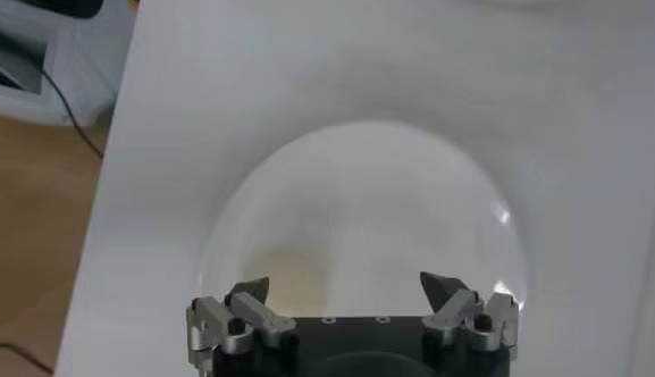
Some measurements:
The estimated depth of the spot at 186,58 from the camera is 327 millimeters.
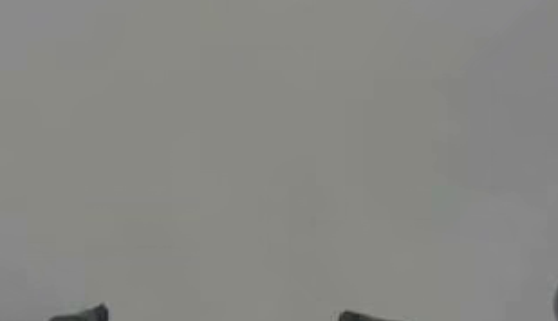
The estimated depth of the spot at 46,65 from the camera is 698 millimeters.
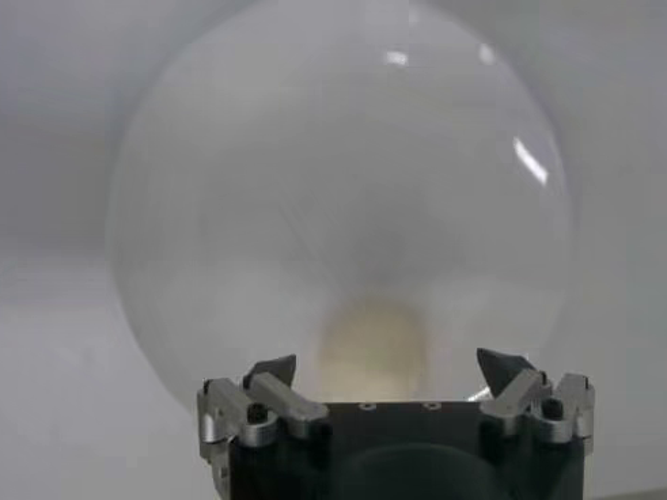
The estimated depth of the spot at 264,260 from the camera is 302 millimeters.
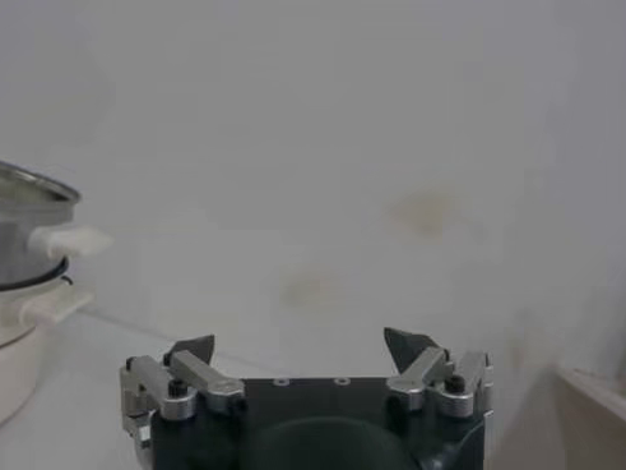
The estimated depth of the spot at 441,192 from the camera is 647 millimeters.
